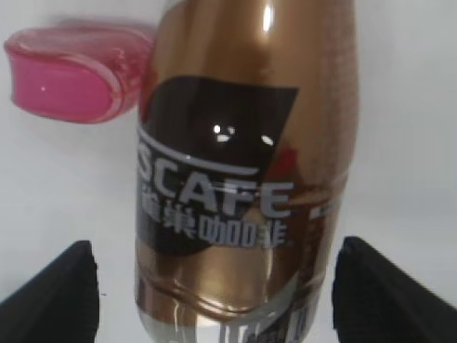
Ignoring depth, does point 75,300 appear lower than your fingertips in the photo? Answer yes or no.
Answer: Yes.
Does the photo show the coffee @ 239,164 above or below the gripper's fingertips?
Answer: Above.
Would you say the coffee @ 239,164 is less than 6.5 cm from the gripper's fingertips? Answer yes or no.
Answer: Yes.
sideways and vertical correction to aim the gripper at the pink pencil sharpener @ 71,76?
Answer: Left by 3.5 cm / up by 4.4 cm.
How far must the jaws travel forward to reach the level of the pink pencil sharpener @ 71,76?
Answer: 1.6 cm.
